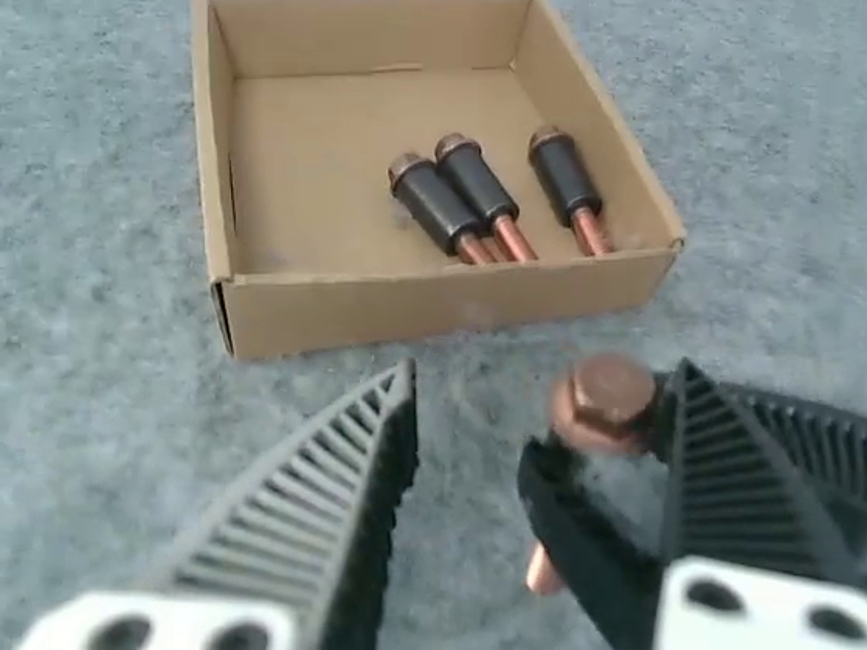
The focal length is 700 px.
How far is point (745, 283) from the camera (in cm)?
27.2
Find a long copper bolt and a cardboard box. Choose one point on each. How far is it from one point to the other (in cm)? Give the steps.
Long copper bolt: pixel (601, 402), depth ≈ 12.9 cm
Cardboard box: pixel (318, 84), depth ≈ 30.9 cm
Gap in the image plane ≈ 14.6 cm
Depth gap = 30.9 − 12.9 = 18.0 cm
Total distance = √(gap in the image plane² + depth gap²) = √(14.6² + 18.0²) = 23.2 cm
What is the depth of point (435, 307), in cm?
22.0
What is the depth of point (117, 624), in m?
0.07
